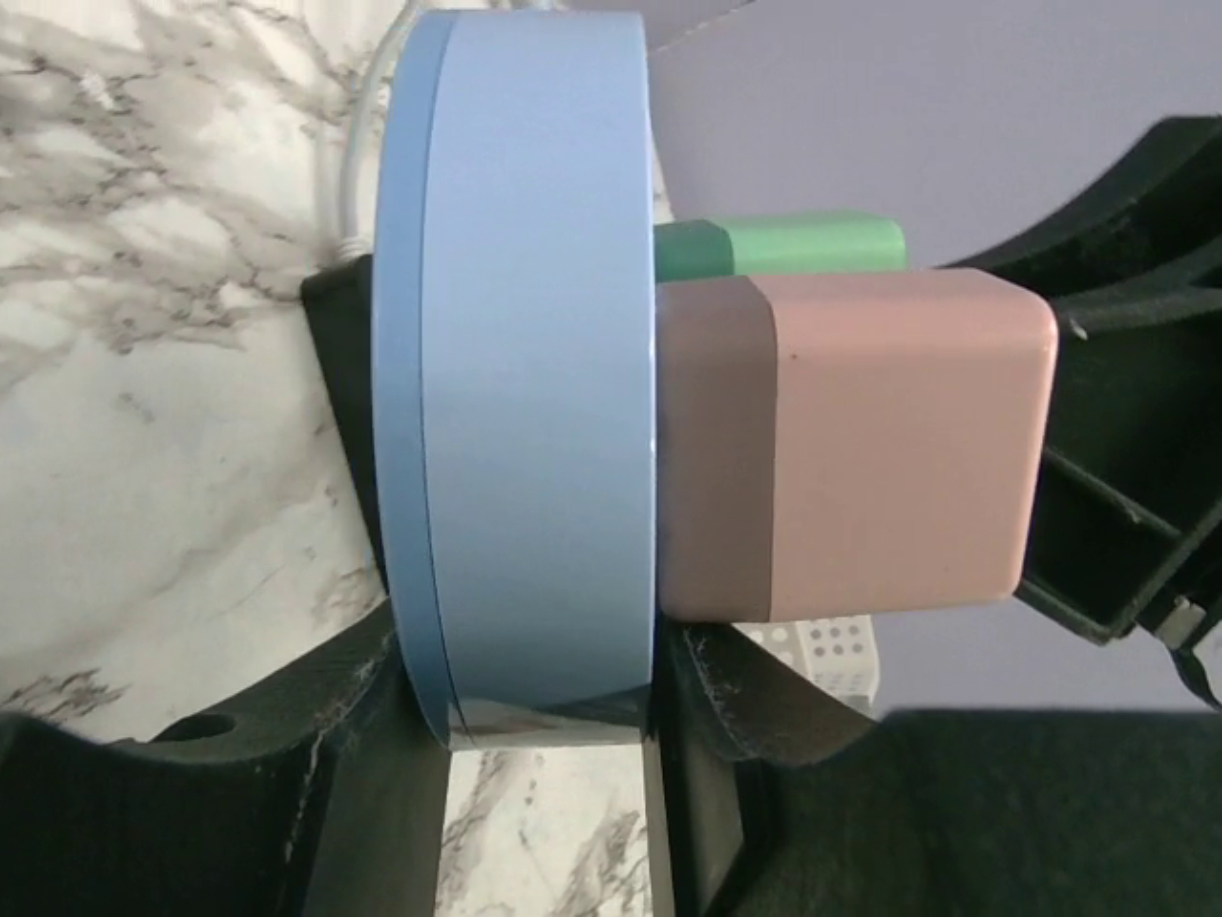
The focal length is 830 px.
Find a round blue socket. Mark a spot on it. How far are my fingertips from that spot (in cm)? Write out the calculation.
Where the fingertips would meet: pixel (551, 573), depth ≈ 14.9 cm
Round blue socket: pixel (535, 243), depth ≈ 9.1 cm
Ahead = object depth - fingertip depth = 9.1 - 14.9 = -5.8 cm
Right of the fingertips ≈ 0.1 cm
Down from the fingertips ≈ -4.4 cm
Straight-line distance = sqrt(ahead^2 + right^2 + down^2) = sqrt((-5.8)^2 + 0.1^2 + (-4.4)^2) = 7.3 cm
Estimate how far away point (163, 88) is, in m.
0.280
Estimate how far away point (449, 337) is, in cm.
8.9
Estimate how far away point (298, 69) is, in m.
0.340
